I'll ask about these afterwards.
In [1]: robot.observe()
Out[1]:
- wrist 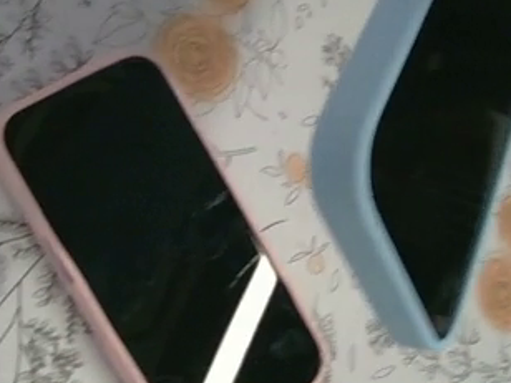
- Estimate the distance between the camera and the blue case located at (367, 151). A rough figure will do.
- 13 cm
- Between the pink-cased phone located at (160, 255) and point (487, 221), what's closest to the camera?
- Point (487, 221)
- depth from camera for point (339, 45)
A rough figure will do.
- 34 cm
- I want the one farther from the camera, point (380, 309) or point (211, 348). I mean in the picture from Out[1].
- Point (211, 348)
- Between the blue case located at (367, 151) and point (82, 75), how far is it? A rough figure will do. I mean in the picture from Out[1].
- 15 cm
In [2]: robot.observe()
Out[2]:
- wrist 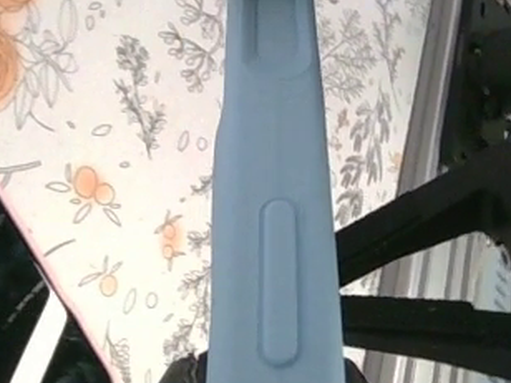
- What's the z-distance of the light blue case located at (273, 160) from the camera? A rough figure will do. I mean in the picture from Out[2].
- 8 cm
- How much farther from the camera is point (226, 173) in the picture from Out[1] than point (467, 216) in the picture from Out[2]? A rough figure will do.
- 12 cm
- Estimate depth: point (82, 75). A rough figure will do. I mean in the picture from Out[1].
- 26 cm
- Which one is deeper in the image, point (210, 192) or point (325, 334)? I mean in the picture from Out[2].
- Point (210, 192)
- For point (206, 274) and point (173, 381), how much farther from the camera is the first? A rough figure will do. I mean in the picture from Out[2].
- 25 cm
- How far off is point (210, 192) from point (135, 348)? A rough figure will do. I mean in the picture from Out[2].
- 8 cm
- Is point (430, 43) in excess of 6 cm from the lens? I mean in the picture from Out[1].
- Yep
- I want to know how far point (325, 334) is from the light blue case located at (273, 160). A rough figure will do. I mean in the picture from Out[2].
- 2 cm
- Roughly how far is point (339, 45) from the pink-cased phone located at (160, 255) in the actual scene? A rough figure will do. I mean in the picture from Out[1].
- 14 cm
